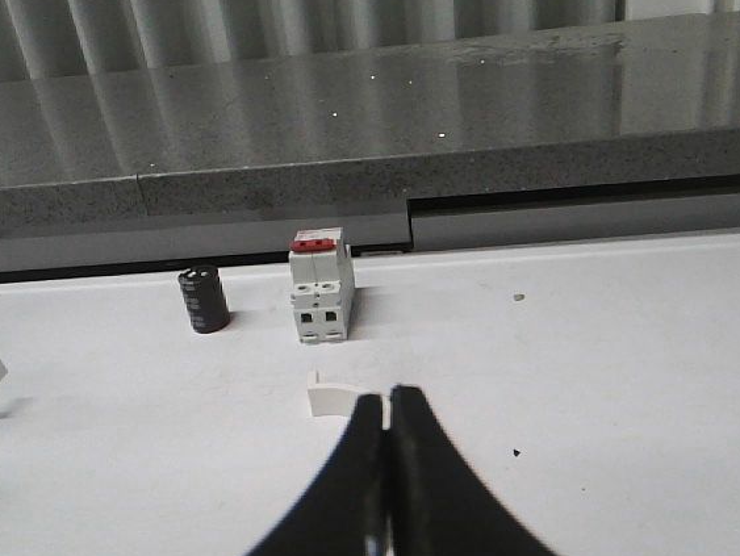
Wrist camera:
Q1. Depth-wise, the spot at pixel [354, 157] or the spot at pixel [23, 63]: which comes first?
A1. the spot at pixel [354, 157]

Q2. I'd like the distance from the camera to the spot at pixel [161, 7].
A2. about 1.013 meters

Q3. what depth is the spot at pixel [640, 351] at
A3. about 0.427 meters

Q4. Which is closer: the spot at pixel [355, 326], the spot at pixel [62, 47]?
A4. the spot at pixel [355, 326]

